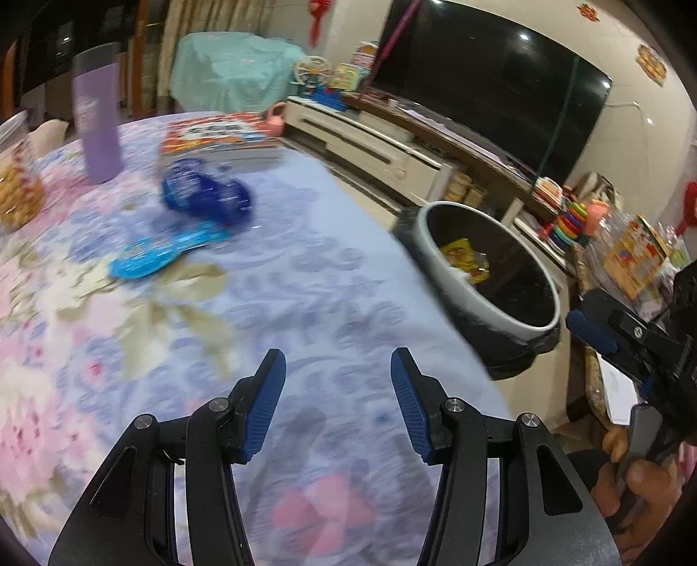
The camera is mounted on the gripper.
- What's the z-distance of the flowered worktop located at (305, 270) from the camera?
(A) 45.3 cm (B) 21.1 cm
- B
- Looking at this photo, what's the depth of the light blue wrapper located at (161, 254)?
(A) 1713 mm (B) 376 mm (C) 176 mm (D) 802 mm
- C
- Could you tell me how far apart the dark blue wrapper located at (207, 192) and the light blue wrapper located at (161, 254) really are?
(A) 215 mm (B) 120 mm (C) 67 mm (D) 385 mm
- C
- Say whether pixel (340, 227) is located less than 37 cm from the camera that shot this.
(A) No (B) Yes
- B
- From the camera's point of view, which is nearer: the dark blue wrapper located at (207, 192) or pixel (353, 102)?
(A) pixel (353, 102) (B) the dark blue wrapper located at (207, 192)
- B
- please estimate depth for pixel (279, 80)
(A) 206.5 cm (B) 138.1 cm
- B
